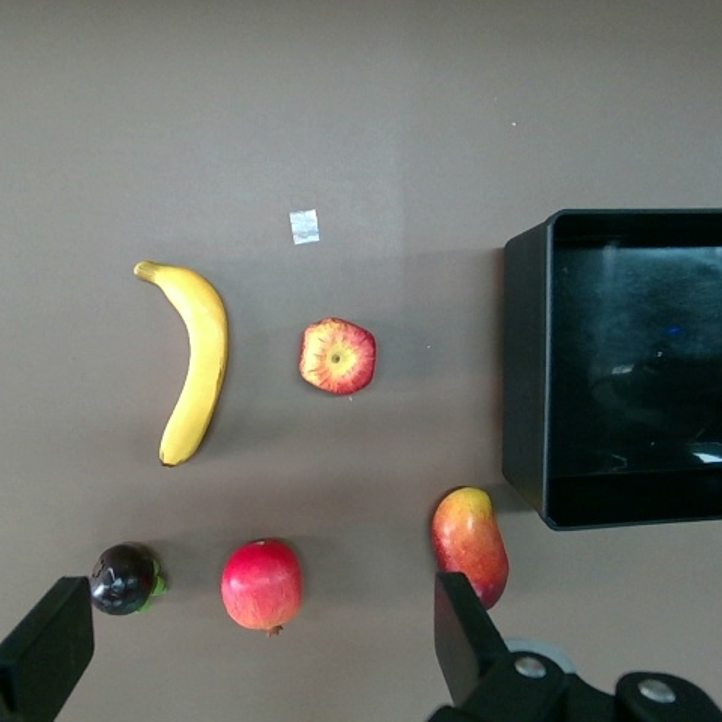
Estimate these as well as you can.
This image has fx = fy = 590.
> Which way would a fan aimed from the banana at pixel column 200, row 354 at the apple at pixel column 337, row 357 push the air, left or right as seen by the camera?
a: left
b: right
b
> Rotate the picture 270 degrees clockwise. Does the apple at pixel column 337, row 357 end up above or below the banana at pixel column 200, row 354?
a: below
b: above
b
